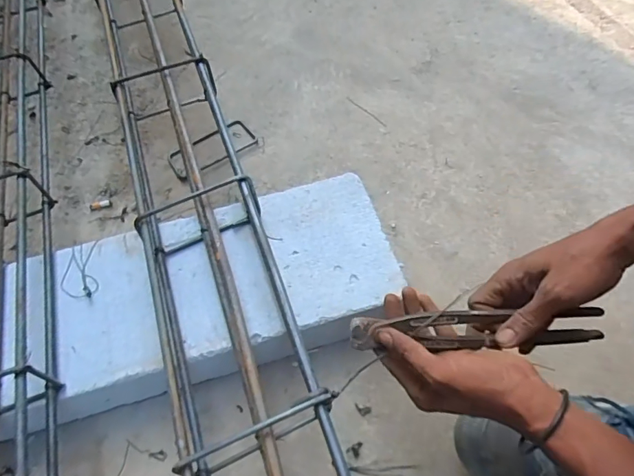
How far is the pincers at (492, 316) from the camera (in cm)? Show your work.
Edge pixels: (349, 329), (604, 314)
Real size ≈ 22.7 cm
Size in the image = √((604 - 349)² + (329 - 314)²) = 255 px
Focal length ≈ 450 px
Distance = focal length × real size / size in the image = 450 × 22.7 / 255 = 40.1 cm
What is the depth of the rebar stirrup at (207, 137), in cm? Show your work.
Edge pixels: (172, 170), (250, 130)
Real size ≈ 14.7 cm
Size in the image = √((250 - 172)² + (170 - 130)²) = 88 px
Distance = focal length × real size / size in the image = 450 × 14.7 / 88 = 75.2 cm
